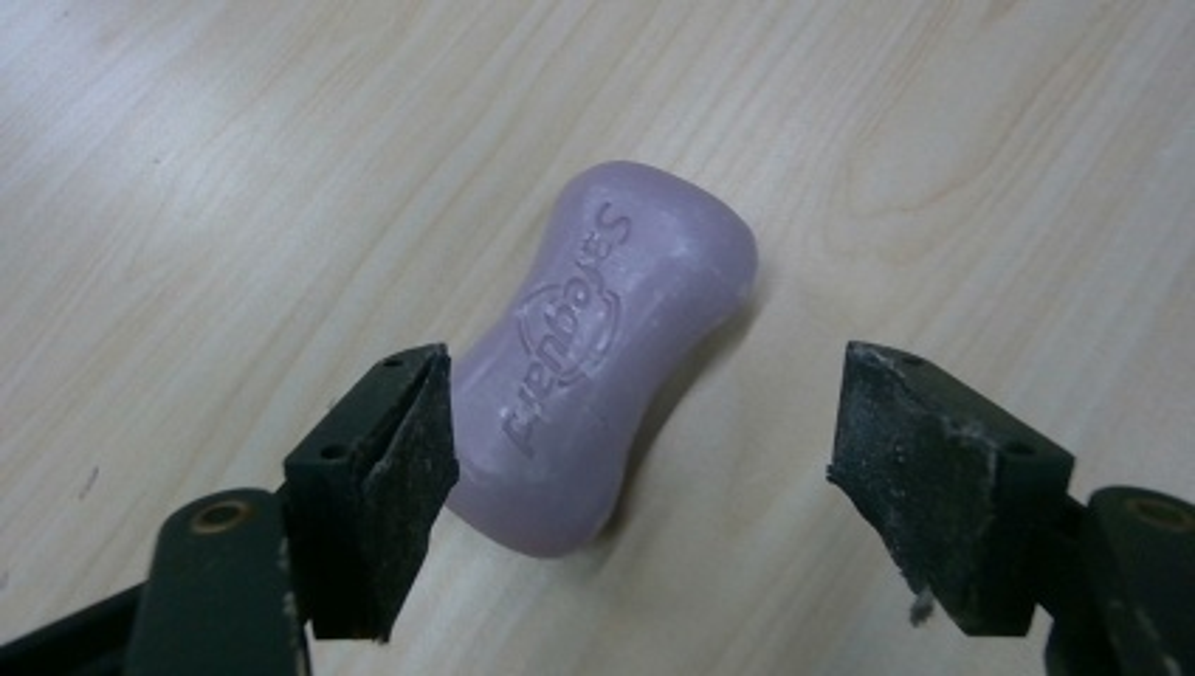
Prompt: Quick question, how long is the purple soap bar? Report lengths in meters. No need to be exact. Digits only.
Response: 0.09

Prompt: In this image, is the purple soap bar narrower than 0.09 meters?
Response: Yes.

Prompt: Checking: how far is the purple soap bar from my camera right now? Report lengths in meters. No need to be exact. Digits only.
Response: 0.13

